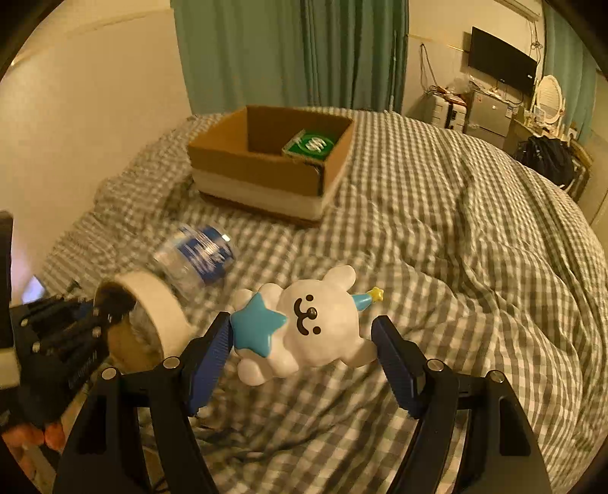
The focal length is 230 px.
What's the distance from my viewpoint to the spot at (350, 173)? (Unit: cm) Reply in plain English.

Judging by eye, the spot at (350, 173) is 42.0 cm from the camera.

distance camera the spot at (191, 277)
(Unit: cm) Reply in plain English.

The estimated depth of the spot at (191, 277) from the camera is 24.2 cm.

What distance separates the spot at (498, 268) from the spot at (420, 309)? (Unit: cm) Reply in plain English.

The actual distance between the spot at (498, 268) and the spot at (420, 309) is close to 14.4 cm.

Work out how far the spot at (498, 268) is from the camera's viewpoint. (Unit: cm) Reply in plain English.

The range from the camera to the spot at (498, 268) is 23.2 cm.

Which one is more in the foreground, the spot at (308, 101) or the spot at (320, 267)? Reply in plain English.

The spot at (308, 101) and the spot at (320, 267) differ in depth, and the closer of them is the spot at (320, 267).

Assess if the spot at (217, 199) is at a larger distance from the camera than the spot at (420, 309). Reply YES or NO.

YES

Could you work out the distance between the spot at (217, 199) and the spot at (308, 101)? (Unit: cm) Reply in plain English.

distance from the spot at (217, 199) to the spot at (308, 101) is roughly 220.7 cm

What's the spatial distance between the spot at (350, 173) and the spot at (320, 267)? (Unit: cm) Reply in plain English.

The vector from the spot at (350, 173) to the spot at (320, 267) has a length of 23.6 cm.

